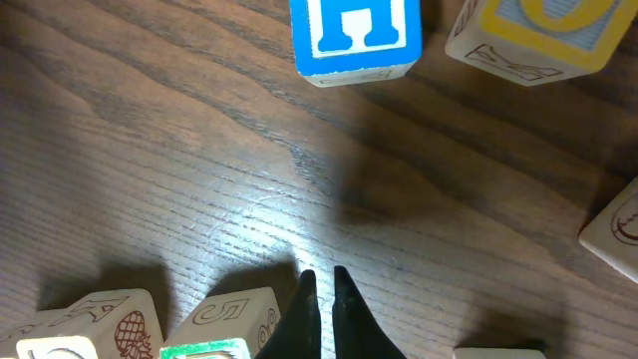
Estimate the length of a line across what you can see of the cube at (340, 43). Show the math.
True size ≈ 3.0 cm
Edge pixels: (293, 43), (421, 43)
Apparent size = 421 - 293 = 128 px
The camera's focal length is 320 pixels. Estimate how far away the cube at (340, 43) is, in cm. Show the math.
Depth = focal length * true size / apparent size = 320 * 3.0 / 128 = 7.5 cm
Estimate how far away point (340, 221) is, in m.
0.116
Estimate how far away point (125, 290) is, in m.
0.132
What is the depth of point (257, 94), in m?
0.112
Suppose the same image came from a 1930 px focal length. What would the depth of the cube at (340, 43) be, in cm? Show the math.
Depth = focal length * true size / apparent size = 1930 * 3.0 / 128 = 45.2 cm
